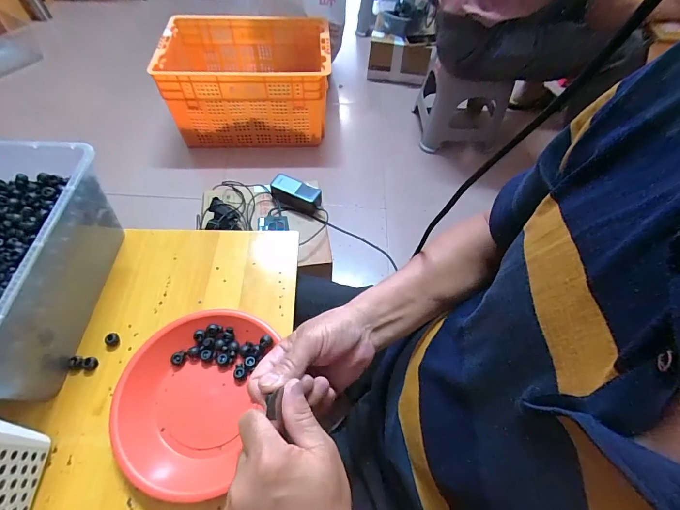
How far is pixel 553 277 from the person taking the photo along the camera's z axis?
22.8cm

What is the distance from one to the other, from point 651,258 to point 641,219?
0.025m

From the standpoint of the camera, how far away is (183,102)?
1.166m

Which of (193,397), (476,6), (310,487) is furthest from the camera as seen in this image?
(476,6)

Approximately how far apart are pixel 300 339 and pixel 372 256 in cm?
81.8

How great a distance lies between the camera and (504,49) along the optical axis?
3.306 feet

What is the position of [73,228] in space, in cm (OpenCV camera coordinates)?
(-31.4, -3.1, 40.4)

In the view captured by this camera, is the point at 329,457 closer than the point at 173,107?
Yes

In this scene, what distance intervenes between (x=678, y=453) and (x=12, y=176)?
684mm

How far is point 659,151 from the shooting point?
7.65 inches

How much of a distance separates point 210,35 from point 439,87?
0.906m

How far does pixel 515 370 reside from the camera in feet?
0.789

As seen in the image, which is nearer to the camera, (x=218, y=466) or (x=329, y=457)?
(x=329, y=457)

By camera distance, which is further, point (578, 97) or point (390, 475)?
point (578, 97)

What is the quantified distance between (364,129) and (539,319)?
152.4cm

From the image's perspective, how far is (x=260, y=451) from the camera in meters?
0.239

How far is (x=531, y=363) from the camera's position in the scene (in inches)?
9.03

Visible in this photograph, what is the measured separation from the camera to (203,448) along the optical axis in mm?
376

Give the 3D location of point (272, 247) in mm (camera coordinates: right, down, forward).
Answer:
(-100, -10, 512)

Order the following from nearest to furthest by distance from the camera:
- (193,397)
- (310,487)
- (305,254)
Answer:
(310,487)
(193,397)
(305,254)

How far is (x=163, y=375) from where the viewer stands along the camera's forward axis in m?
0.410

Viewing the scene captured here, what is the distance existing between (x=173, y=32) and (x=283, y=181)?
0.857 m

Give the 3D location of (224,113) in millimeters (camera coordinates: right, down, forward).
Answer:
(-405, -498, 1206)
